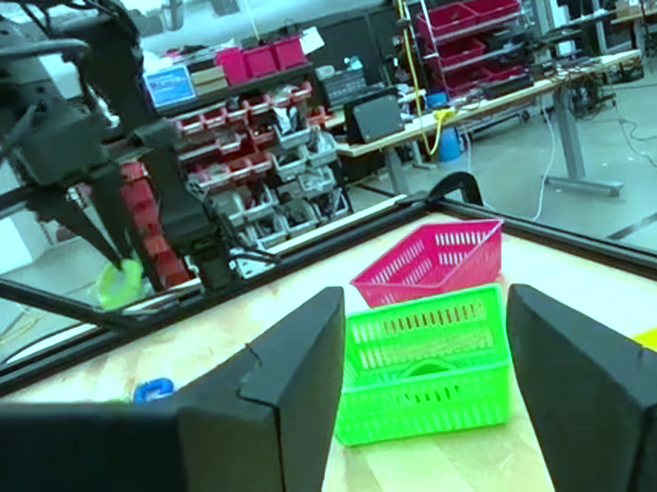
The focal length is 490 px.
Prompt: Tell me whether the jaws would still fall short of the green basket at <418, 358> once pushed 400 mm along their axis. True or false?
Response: False

